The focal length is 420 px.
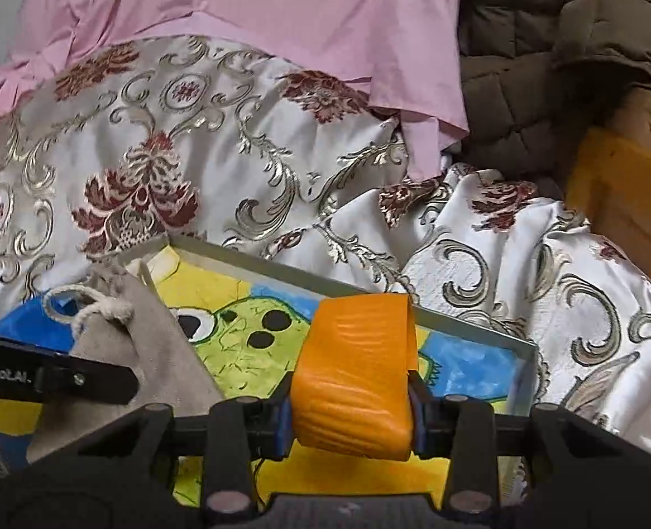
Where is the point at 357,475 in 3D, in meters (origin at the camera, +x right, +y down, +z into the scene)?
(0.015, 0.109, 0.195)

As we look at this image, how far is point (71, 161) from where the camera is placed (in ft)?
1.373

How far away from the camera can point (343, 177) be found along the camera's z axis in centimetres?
44.4

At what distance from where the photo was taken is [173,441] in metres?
0.082

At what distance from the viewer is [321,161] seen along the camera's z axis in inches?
17.48

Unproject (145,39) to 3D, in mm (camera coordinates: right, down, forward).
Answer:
(-295, -364, 554)

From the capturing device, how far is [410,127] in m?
0.509

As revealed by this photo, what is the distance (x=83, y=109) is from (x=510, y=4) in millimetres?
588

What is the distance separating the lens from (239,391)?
0.837 feet

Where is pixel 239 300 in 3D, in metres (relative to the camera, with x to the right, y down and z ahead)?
(-0.071, 0.029, 0.335)

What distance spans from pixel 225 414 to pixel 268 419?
0.044ft

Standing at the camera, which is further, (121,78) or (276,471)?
(121,78)

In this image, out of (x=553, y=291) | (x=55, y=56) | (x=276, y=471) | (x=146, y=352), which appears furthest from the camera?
(x=55, y=56)

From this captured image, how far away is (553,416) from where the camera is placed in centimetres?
7.8

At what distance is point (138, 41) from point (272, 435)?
2.235ft

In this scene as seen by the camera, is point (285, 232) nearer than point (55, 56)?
Yes

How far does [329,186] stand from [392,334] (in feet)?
1.047

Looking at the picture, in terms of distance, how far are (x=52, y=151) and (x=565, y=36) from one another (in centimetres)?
60.2

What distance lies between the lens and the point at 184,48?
20.64 inches

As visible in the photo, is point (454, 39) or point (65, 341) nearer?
point (65, 341)

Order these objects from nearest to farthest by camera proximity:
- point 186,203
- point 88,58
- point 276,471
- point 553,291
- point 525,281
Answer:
point 276,471, point 553,291, point 525,281, point 186,203, point 88,58

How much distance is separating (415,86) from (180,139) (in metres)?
0.300

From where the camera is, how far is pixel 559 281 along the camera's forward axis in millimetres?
266
